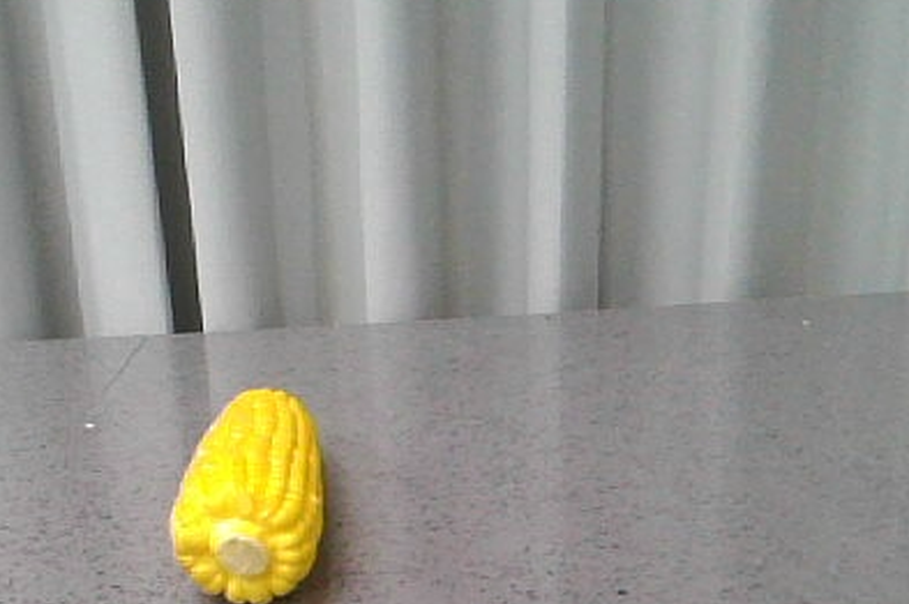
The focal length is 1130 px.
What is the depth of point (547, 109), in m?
0.712
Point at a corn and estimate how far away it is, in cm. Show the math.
Position in the image: (254, 496)
Opposite edges: (176, 496), (326, 496)
Span in pixels = 326 - 176 = 150 px
Real span ≈ 5.3 cm
Distance from the camera = focal length × real span / span in pixels = 1130 × 5.3 / 150 = 39.9 cm
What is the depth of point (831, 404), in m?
0.547
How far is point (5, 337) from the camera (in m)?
0.809
